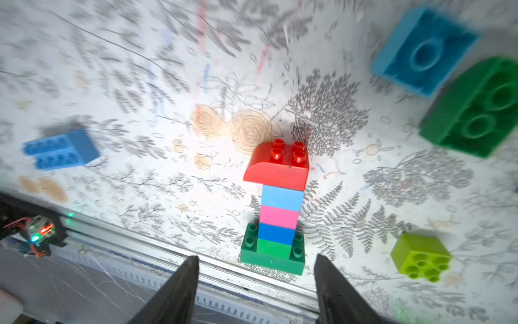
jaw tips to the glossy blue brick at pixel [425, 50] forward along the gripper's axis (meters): 0.05
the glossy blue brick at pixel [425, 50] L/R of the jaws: right
